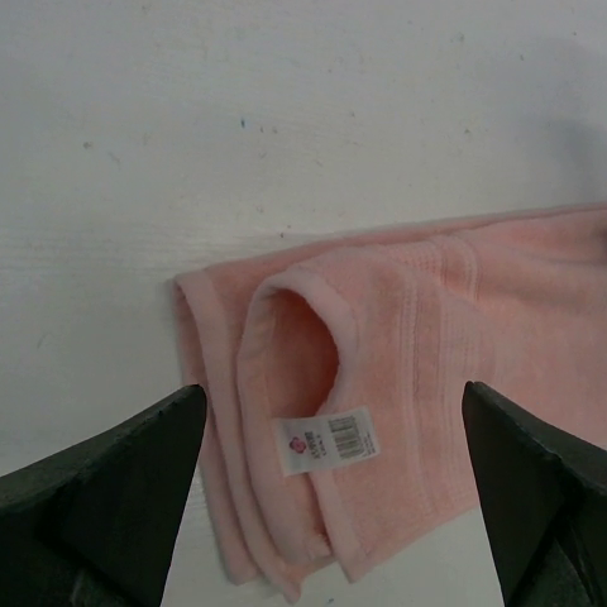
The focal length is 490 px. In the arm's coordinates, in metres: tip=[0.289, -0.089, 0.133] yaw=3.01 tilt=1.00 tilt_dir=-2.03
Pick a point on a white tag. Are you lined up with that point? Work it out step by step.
White tag: pixel (342, 439)
Spot straight below the gripper: (239, 372)
Offset right in the image ≈ 0.050 m
Offset up in the image ≈ -0.035 m
Image right, in the arm's axes = (cos(yaw), sin(yaw)) = (cos(3.01), sin(3.01)) = (-0.991, 0.131)
Image up, in the arm's axes = (-sin(yaw), cos(yaw)) = (-0.131, -0.991)
Move = offset right × image right + offset up × image up = 0.050 × (-0.991, 0.131) + (-0.035) × (-0.131, -0.991) = (-0.045, 0.041) m
New position = tip + move = (0.289, -0.089) + (-0.045, 0.041) = (0.244, -0.048) m
Distance to move = √((-0.045)² + 0.041²) = 0.061 m
Lined up (within 0.02 m)? 0.061 ≥ 0.02, so no
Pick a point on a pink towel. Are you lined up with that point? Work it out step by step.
Pink towel: pixel (381, 321)
Spot straight below the gripper: (239, 372)
Offset right in the image ≈ 0.067 m
Offset up in the image ≈ 0.026 m
Image right, in the arm's axes = (cos(yaw), sin(yaw)) = (cos(3.01), sin(3.01)) = (-0.991, 0.131)
Image up, in the arm's axes = (-sin(yaw), cos(yaw)) = (-0.131, -0.991)
Move = offset right × image right + offset up × image up = 0.067 × (-0.991, 0.131) + 0.026 × (-0.131, -0.991) = (-0.070, -0.017) m
New position = tip + move = (0.289, -0.089) + (-0.070, -0.017) = (0.219, -0.106) m
Distance to move = √((-0.070)² + (-0.017)²) = 0.072 m
Lined up (within 0.02 m)? 0.072 ≥ 0.02, so no
